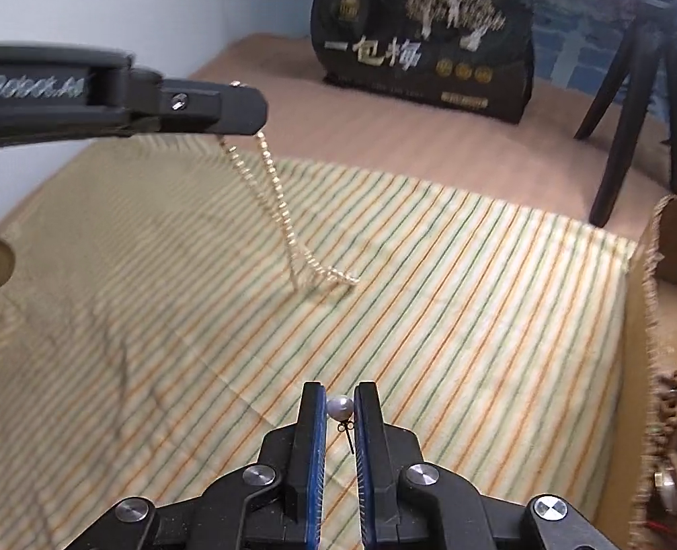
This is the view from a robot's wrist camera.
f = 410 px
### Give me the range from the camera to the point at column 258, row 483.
2.9 in

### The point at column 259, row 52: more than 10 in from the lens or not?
yep

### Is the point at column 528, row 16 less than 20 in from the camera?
yep

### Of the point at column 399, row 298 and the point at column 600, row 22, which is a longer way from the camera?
the point at column 600, row 22

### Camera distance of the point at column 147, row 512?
2.4 in

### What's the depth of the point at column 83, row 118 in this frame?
2.5 in

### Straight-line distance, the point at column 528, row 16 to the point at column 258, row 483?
15.3 in

